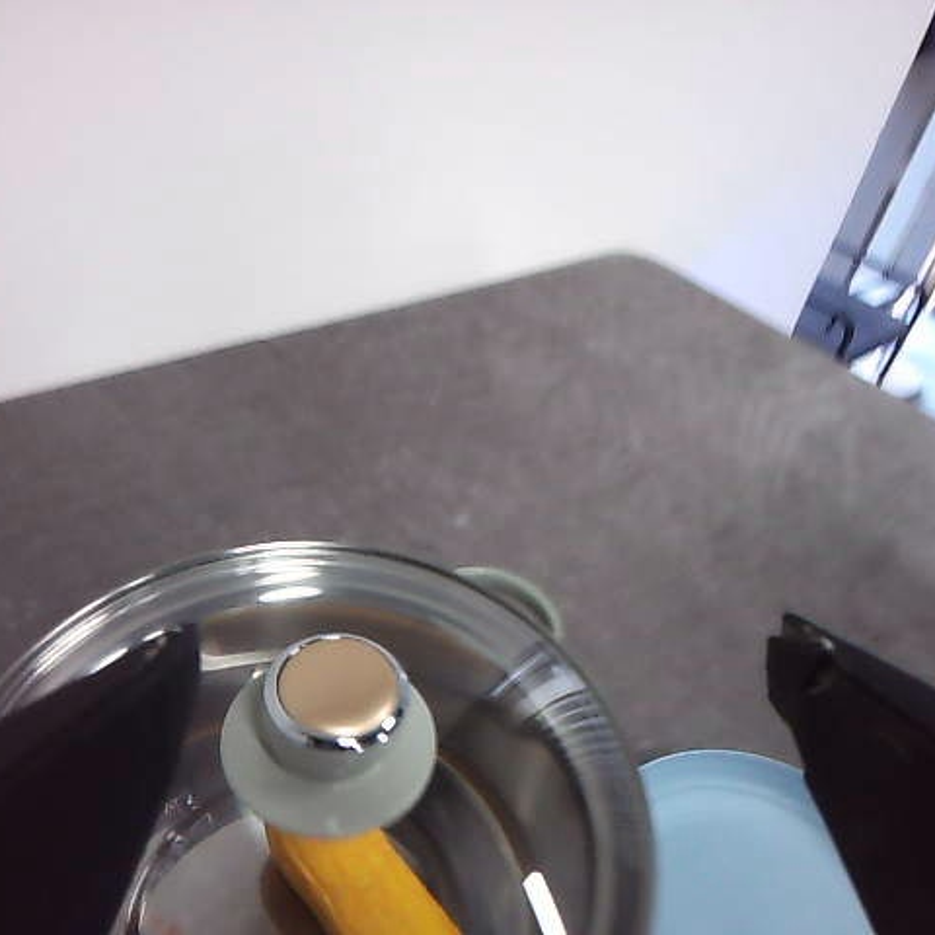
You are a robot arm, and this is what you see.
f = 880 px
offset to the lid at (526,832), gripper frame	Right 2 cm, then down 22 cm, then forward 20 cm
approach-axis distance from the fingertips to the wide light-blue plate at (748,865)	25 cm
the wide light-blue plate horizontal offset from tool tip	Right 14 cm
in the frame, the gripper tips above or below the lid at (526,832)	Above
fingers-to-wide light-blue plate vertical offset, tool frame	Down 29 cm
